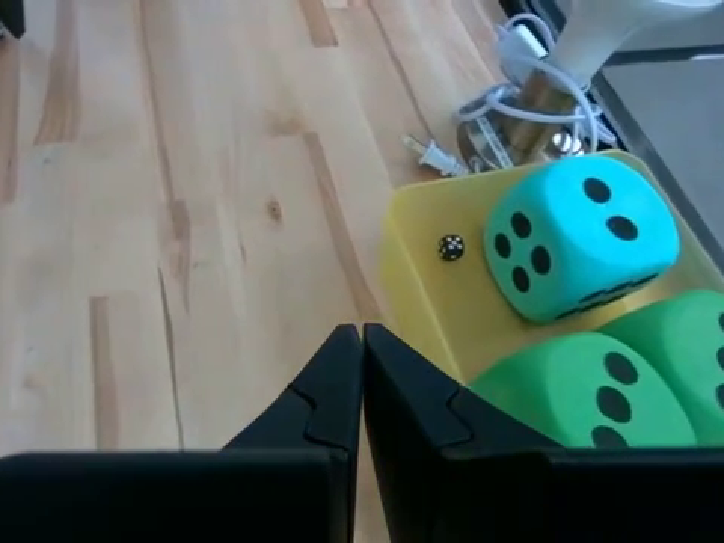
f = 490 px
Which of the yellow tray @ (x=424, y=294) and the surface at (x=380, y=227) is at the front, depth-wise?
yellow tray @ (x=424, y=294)

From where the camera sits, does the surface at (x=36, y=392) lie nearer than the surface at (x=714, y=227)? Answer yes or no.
Yes

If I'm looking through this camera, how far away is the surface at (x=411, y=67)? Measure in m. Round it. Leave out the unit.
0.44

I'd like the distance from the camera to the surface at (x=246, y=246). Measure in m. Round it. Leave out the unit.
0.33

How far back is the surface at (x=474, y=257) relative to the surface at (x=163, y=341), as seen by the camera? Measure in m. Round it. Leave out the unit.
0.07

